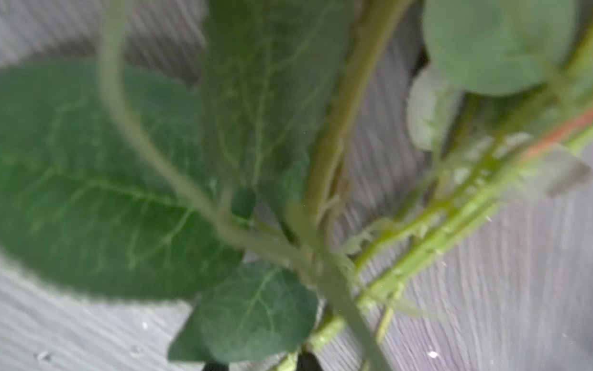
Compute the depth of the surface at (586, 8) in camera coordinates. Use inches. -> 2.9 inches
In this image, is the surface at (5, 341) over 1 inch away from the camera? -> yes
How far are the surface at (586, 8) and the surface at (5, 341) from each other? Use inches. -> 6.0 inches
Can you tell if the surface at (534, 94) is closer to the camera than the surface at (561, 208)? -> yes
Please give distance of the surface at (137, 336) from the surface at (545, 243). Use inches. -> 6.6 inches
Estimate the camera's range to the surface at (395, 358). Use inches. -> 6.2 inches
